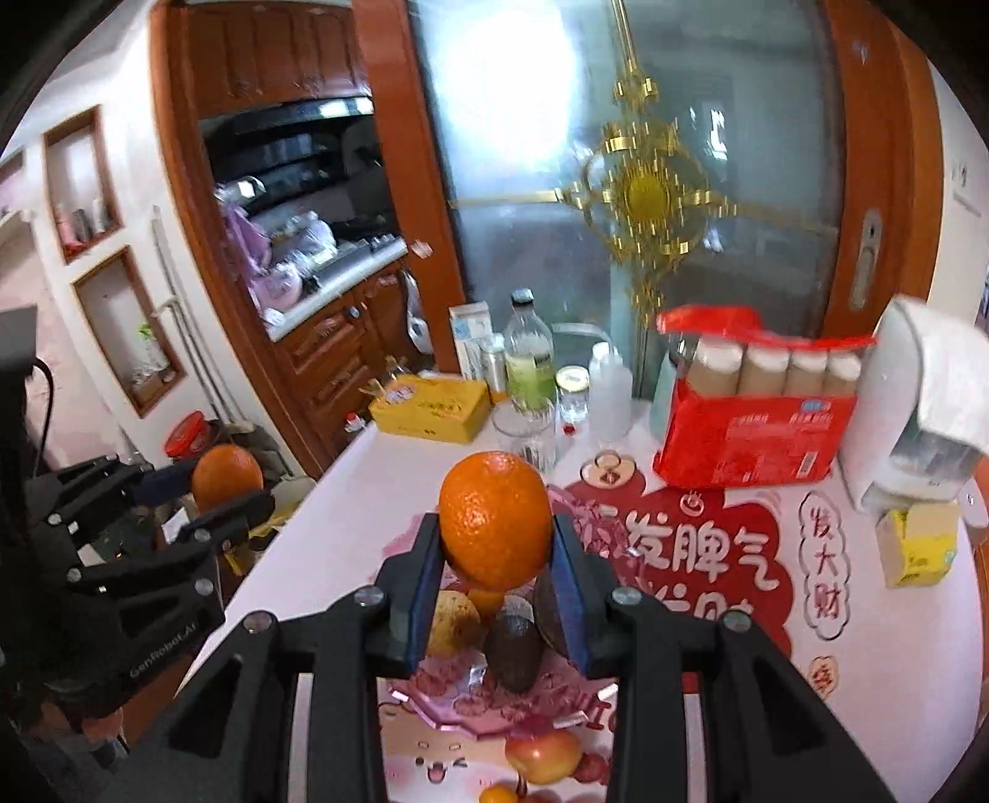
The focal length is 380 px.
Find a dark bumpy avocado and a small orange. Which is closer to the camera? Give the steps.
Dark bumpy avocado: pixel (513, 645), depth: about 30.1 cm
Small orange: pixel (496, 517), depth: about 10.6 cm
Comparison: 10.6 < 30.1
Closer: small orange
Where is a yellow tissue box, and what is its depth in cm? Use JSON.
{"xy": [437, 408], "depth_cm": 59.1}
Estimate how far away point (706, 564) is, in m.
0.374
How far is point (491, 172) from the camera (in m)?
0.483
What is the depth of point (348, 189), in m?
1.828
